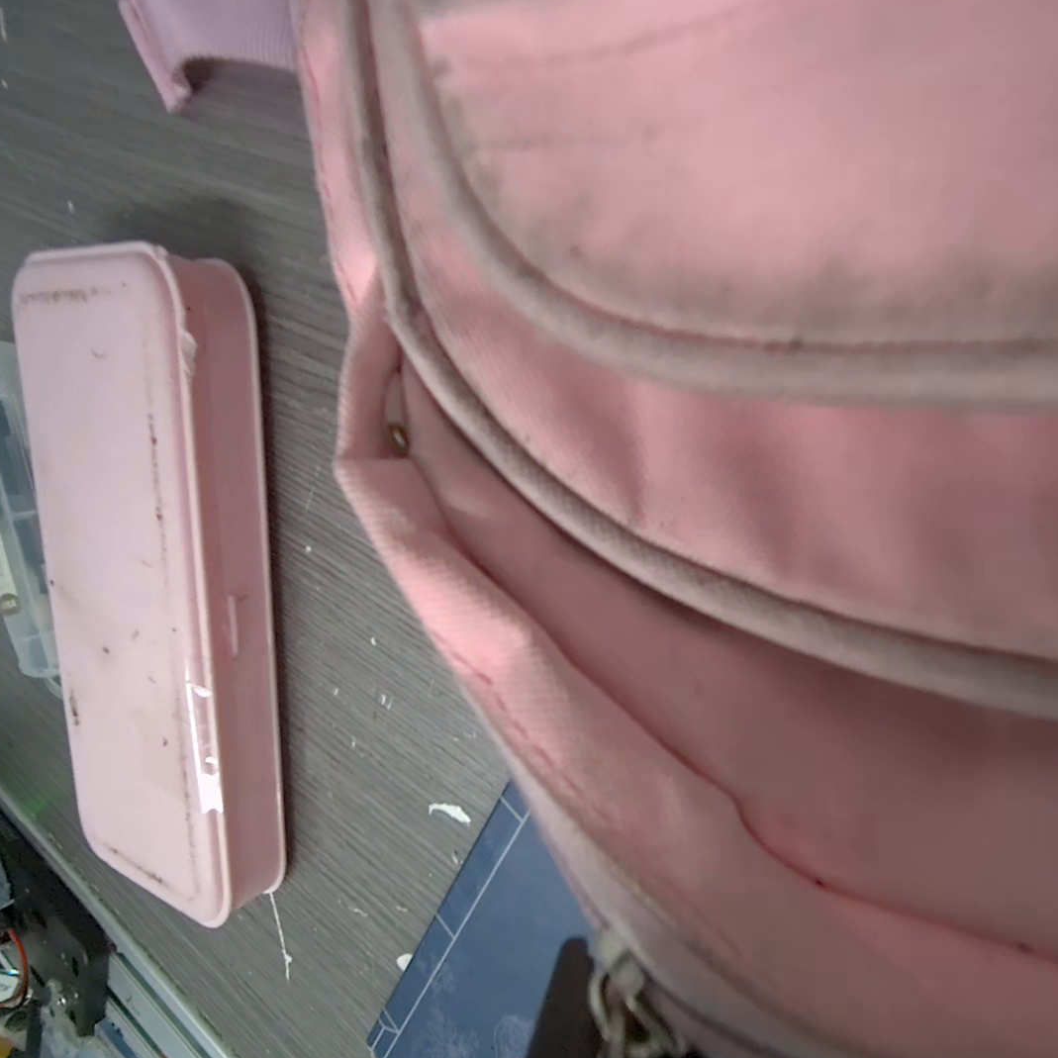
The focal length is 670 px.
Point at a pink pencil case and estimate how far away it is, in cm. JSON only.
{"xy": [133, 322], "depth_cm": 18.3}
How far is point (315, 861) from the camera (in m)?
0.236
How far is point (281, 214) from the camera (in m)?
0.192
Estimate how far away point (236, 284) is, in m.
0.194
